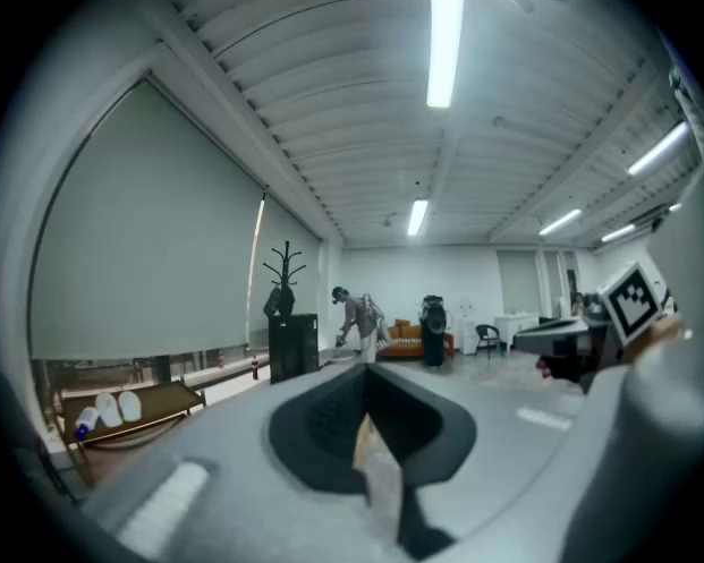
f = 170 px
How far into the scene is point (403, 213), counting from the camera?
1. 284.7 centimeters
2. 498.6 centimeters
1.
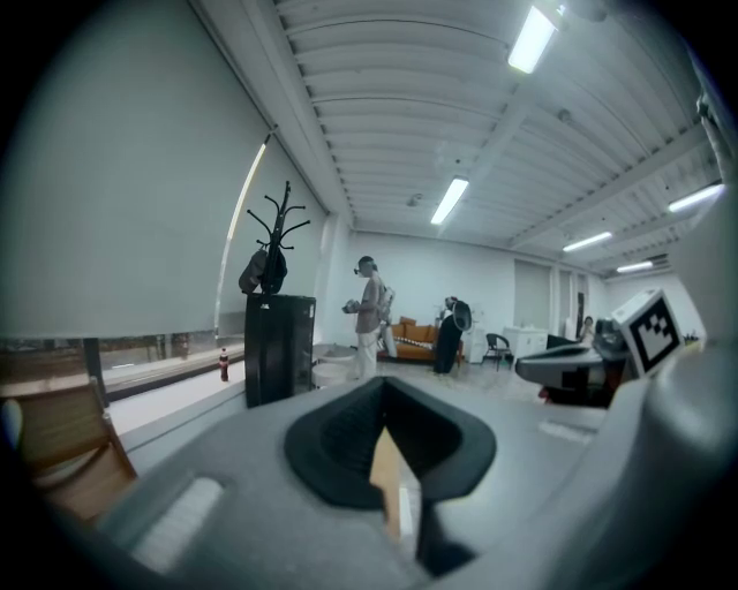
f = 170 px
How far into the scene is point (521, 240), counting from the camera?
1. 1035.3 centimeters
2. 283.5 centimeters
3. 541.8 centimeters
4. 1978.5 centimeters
2.
